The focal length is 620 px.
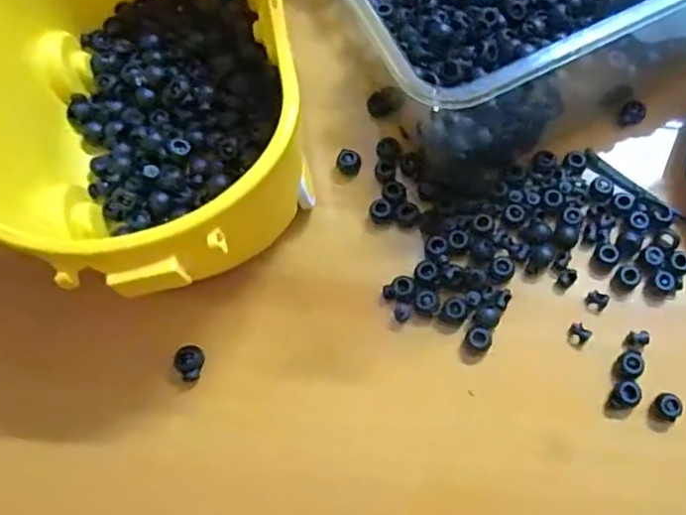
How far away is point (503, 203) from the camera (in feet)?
1.238

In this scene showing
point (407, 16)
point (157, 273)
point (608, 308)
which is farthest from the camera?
point (407, 16)

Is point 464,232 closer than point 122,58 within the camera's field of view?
Yes

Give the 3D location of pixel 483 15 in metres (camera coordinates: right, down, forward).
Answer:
(0.092, -0.159, 0.388)

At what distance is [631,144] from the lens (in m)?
0.527

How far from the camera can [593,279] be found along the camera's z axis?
0.364m

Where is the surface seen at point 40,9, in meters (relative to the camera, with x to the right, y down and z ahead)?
(-0.181, -0.153, 0.412)

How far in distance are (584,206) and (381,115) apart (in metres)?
0.156

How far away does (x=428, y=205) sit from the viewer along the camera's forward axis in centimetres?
38.6

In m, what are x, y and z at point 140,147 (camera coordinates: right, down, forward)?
(-0.122, -0.069, 0.411)

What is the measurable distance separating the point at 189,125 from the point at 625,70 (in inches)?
10.92

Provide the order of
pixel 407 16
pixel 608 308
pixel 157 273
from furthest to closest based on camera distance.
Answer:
pixel 407 16 > pixel 608 308 > pixel 157 273

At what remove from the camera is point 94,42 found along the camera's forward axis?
1.451 ft

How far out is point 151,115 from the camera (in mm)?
419

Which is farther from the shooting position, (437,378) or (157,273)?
(437,378)

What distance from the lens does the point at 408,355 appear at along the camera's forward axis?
368 mm

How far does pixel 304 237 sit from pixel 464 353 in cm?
12.1

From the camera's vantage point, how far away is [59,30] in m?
0.428

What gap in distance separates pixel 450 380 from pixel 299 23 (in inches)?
10.73

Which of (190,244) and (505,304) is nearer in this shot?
(190,244)

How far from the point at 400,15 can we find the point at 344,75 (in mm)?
59

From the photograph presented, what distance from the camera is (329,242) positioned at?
0.391m

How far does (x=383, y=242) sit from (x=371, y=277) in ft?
0.076
